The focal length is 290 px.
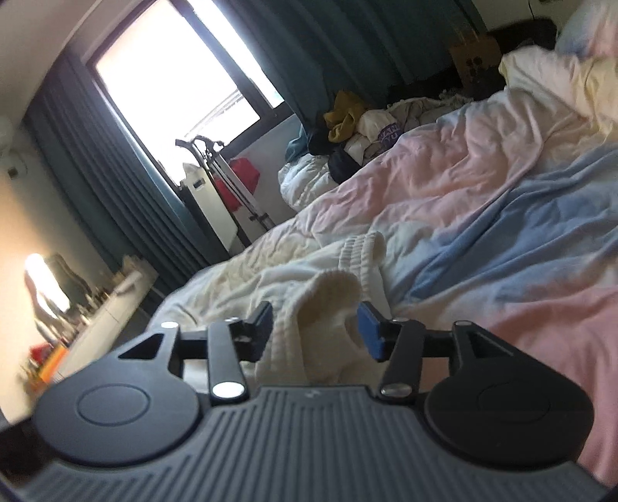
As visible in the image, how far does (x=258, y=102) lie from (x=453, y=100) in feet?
3.825

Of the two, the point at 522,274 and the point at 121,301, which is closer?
the point at 522,274

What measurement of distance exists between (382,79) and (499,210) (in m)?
1.296

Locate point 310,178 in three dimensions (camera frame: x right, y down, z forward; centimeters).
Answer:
(-1.8, -27.2, 118.3)

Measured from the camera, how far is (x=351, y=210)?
526 mm

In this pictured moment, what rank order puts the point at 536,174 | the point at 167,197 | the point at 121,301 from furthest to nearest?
1. the point at 167,197
2. the point at 121,301
3. the point at 536,174

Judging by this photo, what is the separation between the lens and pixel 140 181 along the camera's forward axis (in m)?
1.658

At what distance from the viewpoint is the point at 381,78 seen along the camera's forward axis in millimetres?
1307

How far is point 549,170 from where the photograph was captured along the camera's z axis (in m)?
0.296

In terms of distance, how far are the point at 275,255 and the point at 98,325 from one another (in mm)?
1325

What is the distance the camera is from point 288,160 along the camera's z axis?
1.424 m

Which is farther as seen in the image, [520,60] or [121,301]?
[121,301]

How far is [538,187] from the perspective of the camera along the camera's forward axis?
0.289 meters

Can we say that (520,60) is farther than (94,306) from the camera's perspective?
No

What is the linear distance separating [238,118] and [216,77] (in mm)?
334

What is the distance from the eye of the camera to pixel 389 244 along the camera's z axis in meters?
0.409

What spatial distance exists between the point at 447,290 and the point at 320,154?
1077mm

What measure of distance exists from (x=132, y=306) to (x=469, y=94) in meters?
2.203

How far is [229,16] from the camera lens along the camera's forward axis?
45.25 inches

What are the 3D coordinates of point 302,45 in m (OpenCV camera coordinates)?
(-0.066, -1.016, 1.216)

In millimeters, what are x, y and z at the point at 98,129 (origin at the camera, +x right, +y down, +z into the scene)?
(-1589, -838, 1534)

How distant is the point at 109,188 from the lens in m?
1.669

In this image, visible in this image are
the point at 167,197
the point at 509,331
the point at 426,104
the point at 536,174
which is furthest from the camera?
the point at 167,197
